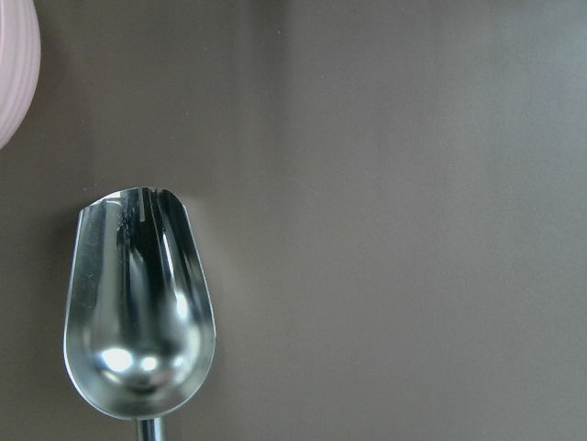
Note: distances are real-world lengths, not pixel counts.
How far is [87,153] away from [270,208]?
131mm

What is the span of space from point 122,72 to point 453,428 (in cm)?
35.5

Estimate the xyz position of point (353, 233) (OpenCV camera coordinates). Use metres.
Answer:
(0.042, 0.011, 0.304)

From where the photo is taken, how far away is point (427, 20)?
11.31 inches

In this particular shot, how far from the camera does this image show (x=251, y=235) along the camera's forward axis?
30.3cm

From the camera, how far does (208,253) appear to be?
0.304 metres

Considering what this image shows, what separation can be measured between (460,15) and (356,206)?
14.7 cm

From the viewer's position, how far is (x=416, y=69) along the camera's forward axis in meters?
0.291

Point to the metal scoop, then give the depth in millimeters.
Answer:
[138, 313], 281 millimeters

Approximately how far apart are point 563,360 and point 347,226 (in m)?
0.197

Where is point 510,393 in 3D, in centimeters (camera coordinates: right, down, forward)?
(16.5, 13.3, 32.3)

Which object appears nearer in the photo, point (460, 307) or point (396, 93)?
point (396, 93)

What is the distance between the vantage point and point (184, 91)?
0.289 m

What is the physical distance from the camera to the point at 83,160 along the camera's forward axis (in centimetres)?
29.3

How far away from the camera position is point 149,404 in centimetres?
27.6

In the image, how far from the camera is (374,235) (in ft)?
1.001

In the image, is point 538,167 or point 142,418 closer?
point 142,418
